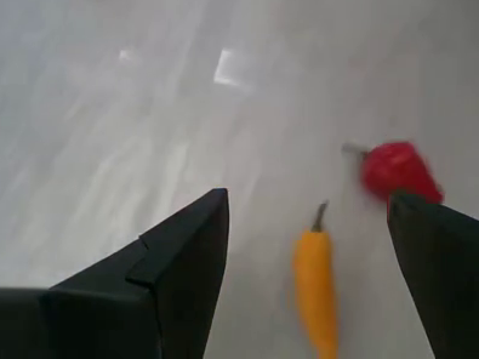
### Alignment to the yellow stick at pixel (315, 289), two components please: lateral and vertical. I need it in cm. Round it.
1 centimeter right and 5 centimeters down

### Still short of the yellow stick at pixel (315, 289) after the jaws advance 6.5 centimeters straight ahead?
no

